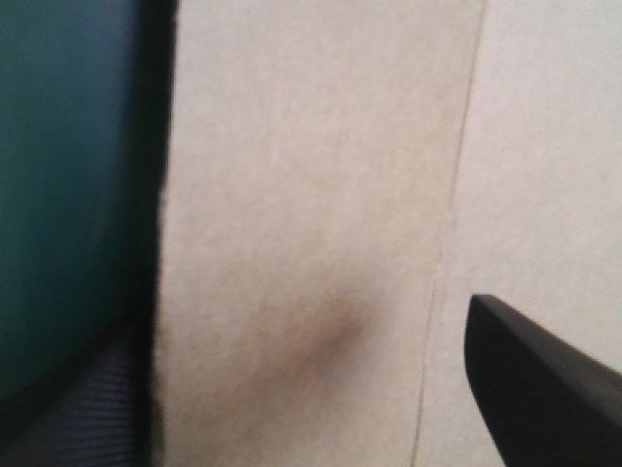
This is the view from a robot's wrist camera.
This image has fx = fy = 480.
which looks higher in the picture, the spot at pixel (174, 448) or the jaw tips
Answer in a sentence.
In the picture, the jaw tips appear higher than the spot at pixel (174, 448).

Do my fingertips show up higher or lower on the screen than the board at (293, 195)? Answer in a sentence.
In the photo, the fingertips appear lower than the board at (293, 195).

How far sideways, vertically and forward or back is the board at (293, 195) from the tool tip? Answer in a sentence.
That's 5 millimeters left, 32 millimeters up and 14 millimeters forward.

